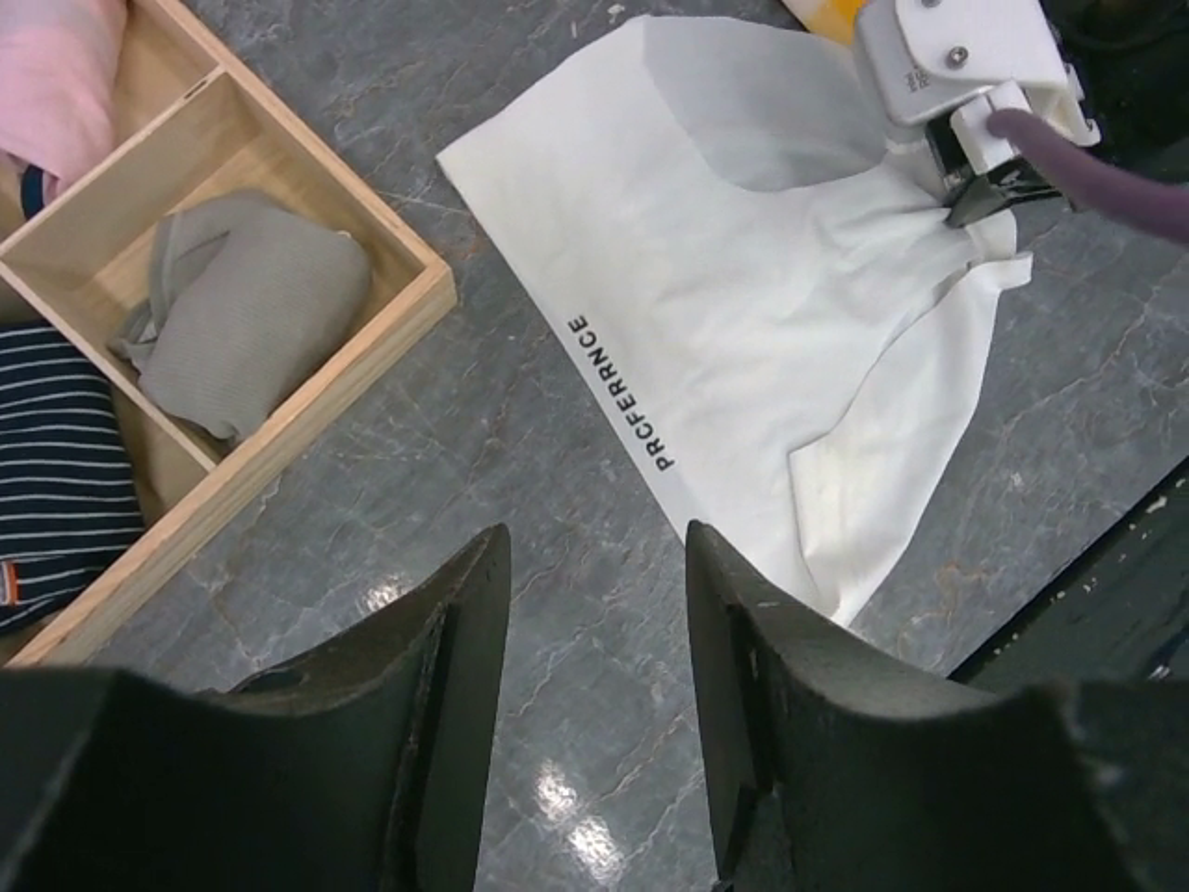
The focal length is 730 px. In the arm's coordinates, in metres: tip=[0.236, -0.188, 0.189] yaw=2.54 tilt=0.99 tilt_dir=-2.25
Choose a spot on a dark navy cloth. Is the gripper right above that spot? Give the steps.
Dark navy cloth: at (71, 519)
Where the gripper would land: (554, 533)
Offset right in the image ≈ -0.173 m
Offset up in the image ≈ 0.005 m
Image right, in the arm's axes = (cos(yaw), sin(yaw)) = (cos(2.54), sin(2.54)) = (-0.824, 0.566)
Image up, in the arm's axes = (-sin(yaw), cos(yaw)) = (-0.566, -0.824)
Move = offset right × image right + offset up × image up = -0.173 × (-0.824, 0.566) + 0.005 × (-0.566, -0.824) = (0.140, -0.102) m
New position = tip + move = (0.236, -0.188) + (0.140, -0.102) = (0.376, -0.290) m
Length of the move = √(0.140² + (-0.102)²) = 0.173 m
Lined up (within 0.02 m)? 0.173 ≥ 0.02, so no
